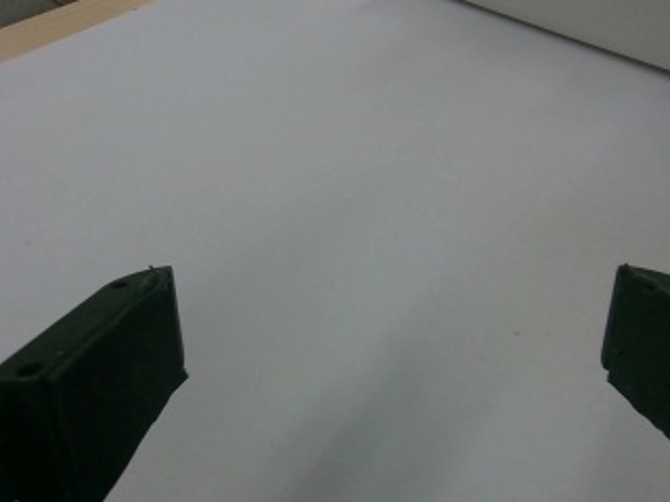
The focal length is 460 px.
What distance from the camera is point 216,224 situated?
0.739 feet

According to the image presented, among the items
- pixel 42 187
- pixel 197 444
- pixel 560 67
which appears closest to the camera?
pixel 197 444

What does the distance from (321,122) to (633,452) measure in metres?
0.22

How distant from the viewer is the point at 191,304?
0.651 ft

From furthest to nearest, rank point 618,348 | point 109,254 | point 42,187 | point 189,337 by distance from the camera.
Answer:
point 42,187 > point 109,254 > point 189,337 > point 618,348

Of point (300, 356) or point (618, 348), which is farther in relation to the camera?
point (300, 356)

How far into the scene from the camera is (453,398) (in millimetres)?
170

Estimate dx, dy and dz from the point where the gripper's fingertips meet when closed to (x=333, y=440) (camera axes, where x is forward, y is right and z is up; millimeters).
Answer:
(50, -15, -60)

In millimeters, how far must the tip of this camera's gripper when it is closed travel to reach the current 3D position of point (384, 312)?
83

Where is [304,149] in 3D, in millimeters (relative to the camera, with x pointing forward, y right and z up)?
(258, -17, 57)

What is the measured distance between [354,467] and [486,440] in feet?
0.16

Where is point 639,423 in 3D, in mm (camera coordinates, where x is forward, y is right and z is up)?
(162, 113, -64)

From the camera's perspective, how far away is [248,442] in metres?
0.16

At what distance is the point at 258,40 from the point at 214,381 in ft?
0.84

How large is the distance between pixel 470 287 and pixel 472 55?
0.643 feet

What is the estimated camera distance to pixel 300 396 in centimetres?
17.3

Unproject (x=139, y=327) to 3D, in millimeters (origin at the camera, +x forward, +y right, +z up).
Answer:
(76, -32, -13)

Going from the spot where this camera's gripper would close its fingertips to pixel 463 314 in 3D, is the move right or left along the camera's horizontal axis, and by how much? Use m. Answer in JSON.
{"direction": "right", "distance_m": 0.040}

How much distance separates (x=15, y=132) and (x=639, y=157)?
0.36 meters

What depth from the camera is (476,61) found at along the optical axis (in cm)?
31.0

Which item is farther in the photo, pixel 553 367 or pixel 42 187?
pixel 42 187

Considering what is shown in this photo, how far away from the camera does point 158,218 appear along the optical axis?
0.750ft

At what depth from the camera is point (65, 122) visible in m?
0.28

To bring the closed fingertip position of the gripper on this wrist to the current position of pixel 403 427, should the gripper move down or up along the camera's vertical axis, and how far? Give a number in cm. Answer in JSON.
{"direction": "down", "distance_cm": 5.7}

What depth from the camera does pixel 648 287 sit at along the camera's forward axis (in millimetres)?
81

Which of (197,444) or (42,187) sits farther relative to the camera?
(42,187)

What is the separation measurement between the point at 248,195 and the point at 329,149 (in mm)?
55
